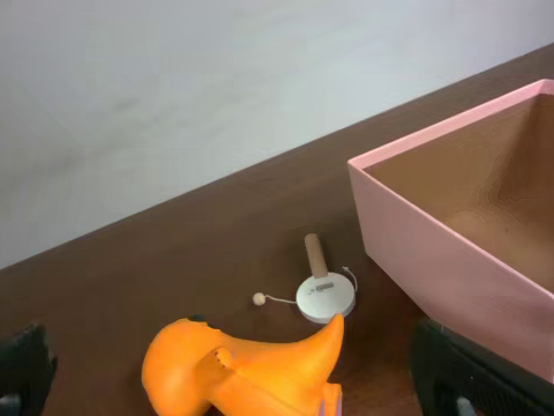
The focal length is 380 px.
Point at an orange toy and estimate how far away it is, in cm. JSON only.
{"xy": [249, 377], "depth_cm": 21.8}
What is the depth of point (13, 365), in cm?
7.8
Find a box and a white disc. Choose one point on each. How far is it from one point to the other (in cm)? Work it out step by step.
Box: at (478, 192), depth ≈ 35.5 cm
White disc: at (327, 294), depth ≈ 32.3 cm
Difference in the image plane ≈ 17.7 cm
Depth difference = 35.5 - 32.3 = 3.2 cm
Distance = sqrt(difference in the image plane^2 + depth difference^2) = sqrt(17.7^2 + 3.2^2) = 18.0 cm
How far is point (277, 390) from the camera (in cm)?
21.2
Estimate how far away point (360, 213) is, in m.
0.33
